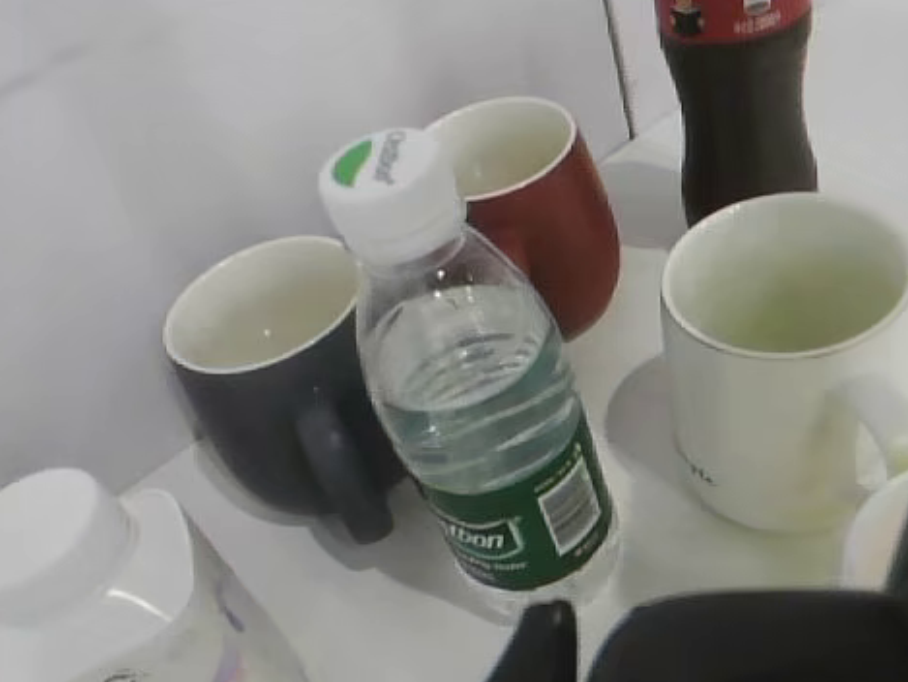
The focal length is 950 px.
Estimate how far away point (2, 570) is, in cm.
23.7
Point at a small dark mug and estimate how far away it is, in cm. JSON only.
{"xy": [277, 365], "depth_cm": 32.9}
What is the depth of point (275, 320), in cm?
38.4
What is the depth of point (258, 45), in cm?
38.1
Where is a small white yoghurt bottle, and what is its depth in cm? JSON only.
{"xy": [103, 646], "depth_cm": 24.6}
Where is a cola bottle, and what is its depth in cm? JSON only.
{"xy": [742, 93], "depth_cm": 38.8}
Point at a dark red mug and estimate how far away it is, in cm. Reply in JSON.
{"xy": [521, 190], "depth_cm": 38.2}
